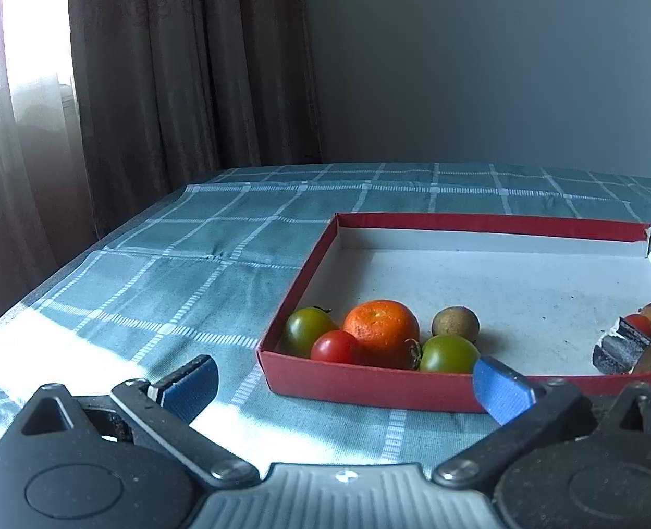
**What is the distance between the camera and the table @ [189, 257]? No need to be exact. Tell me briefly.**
Estimated at 38 cm.

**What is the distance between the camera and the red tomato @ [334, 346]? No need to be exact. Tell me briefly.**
Estimated at 20 cm.

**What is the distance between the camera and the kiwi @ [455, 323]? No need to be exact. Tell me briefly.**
Estimated at 21 cm.

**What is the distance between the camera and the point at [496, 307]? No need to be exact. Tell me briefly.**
Estimated at 25 cm.

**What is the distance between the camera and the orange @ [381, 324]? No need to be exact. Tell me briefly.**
Estimated at 21 cm.

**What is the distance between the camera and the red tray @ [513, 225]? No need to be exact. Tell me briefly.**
Estimated at 31 cm.

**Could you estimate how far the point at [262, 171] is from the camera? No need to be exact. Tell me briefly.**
It's 66 cm away.

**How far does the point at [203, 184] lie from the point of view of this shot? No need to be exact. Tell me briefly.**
Roughly 58 cm from the viewpoint.

